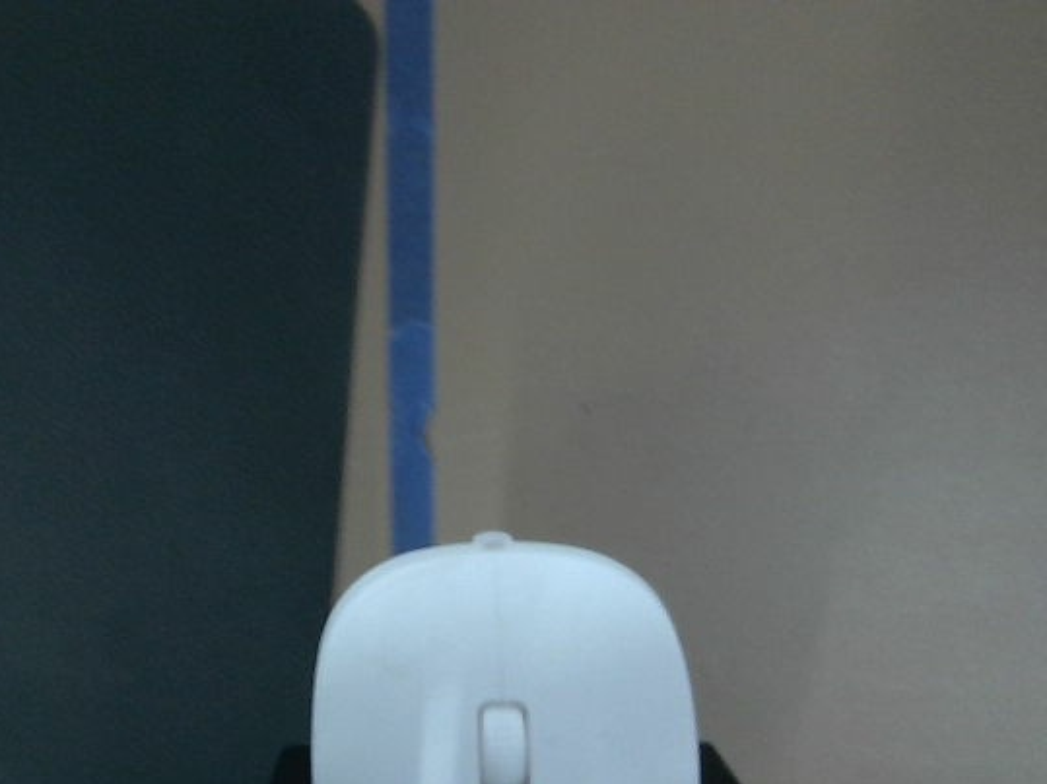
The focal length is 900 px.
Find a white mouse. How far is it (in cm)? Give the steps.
Position in the image: (506, 732)
Edges: (313, 732), (694, 732)
Span in pixels = 694 - 313 = 381 px
Real span ≈ 5.8 cm
Depth = focal length × real span / span in pixels = 900 × 5.8 / 381 = 13.7 cm
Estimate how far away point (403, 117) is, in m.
0.18
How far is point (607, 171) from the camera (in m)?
0.19
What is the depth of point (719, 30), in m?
0.18
